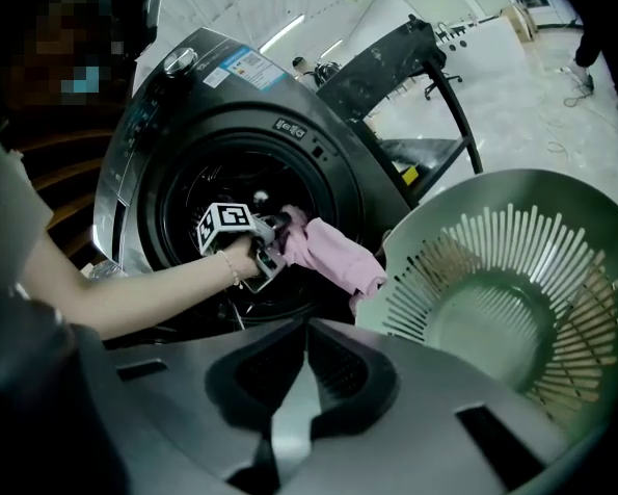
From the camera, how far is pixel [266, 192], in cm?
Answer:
70.9 cm
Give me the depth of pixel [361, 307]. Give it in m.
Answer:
0.208 m
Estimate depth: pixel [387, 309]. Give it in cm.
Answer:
23.8 cm
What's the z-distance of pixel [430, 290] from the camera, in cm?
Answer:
28.7 cm
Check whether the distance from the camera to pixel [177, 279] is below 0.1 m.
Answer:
No
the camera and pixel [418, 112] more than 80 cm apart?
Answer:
Yes
